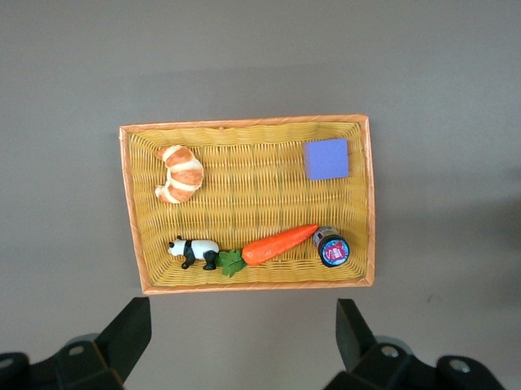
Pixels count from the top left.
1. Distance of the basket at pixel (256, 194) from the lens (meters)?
About 0.567 meters from the camera.
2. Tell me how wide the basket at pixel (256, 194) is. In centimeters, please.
roughly 27.7 centimeters
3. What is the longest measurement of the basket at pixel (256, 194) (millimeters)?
Maybe 394 millimeters.
